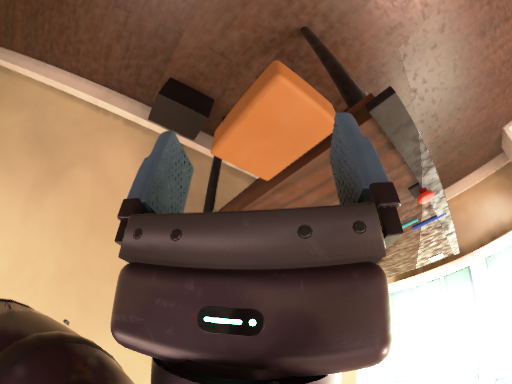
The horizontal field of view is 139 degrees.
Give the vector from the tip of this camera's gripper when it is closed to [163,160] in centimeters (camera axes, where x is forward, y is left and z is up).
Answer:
(-2.1, 5.0, -1.4)

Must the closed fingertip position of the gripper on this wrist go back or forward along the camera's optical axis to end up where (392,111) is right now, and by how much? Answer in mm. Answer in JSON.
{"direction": "forward", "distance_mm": 108}

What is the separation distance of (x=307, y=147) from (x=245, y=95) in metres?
0.099

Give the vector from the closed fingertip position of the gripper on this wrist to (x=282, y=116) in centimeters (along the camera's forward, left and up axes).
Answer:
(8.9, -2.9, 5.1)

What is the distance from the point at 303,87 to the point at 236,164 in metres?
0.134

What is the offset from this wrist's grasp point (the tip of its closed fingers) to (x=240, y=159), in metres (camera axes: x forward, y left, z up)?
(0.148, 0.020, 0.012)

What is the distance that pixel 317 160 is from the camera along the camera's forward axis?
343 mm

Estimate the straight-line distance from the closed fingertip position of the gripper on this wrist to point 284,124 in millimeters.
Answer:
112

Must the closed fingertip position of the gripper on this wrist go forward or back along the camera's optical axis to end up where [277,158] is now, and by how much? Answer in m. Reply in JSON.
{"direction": "forward", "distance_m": 0.144}

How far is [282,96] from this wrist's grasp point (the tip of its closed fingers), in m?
0.098

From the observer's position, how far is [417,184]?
1.228 feet

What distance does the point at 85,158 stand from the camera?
0.809m

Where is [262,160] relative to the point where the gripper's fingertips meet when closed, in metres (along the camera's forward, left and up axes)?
(0.148, -0.009, 0.011)

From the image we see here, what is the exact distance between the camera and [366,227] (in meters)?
0.060

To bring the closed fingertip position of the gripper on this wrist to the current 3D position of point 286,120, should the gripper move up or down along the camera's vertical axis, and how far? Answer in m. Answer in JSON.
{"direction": "up", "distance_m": 0.048}

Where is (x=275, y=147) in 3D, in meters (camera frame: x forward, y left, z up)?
(0.256, -0.024, 0.055)

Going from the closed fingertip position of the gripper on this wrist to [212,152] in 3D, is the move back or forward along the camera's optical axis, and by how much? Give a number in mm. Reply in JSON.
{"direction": "forward", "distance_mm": 139}

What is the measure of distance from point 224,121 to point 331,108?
13.8 cm

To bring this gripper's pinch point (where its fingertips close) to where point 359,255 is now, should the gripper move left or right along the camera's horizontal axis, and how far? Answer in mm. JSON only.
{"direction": "right", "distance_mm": 31}

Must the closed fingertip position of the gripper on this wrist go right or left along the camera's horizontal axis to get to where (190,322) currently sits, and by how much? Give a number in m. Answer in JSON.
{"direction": "left", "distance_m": 0.018}
